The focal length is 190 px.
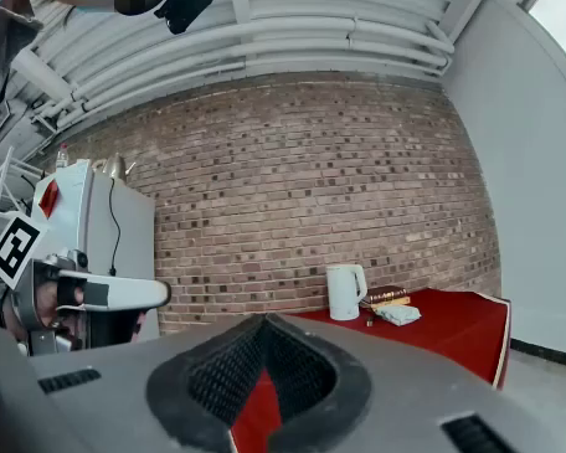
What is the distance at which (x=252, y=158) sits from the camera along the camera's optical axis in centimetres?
117.5

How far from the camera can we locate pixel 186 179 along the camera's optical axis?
3.758 ft

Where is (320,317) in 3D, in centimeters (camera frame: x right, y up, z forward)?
(20.3, -47.2, 92.2)

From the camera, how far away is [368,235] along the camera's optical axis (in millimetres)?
1113

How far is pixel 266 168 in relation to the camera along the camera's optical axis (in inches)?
45.85

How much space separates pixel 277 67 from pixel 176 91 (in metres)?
0.897

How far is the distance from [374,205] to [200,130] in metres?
1.314

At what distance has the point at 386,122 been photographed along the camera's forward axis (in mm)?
1247

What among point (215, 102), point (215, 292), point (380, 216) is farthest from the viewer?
point (215, 102)

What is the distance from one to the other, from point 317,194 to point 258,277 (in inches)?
24.15

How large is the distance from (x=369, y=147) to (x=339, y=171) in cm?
31.5

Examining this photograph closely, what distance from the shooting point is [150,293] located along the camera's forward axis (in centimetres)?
14.3

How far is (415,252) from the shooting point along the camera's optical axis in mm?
1101

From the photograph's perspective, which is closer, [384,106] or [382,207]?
[382,207]

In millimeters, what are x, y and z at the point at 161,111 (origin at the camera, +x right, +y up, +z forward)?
(-1004, 986, 1240)

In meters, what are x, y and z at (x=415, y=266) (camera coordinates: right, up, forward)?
(0.860, -0.256, 1.087)

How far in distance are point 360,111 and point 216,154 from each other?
1120 millimetres

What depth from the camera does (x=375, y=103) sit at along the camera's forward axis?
1.274 m

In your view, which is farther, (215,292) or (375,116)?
(375,116)

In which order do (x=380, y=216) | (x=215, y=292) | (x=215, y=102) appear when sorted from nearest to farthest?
(x=215, y=292) → (x=380, y=216) → (x=215, y=102)

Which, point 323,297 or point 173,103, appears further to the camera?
point 173,103

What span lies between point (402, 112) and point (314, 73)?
2.594 ft

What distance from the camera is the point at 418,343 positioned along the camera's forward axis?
0.478m
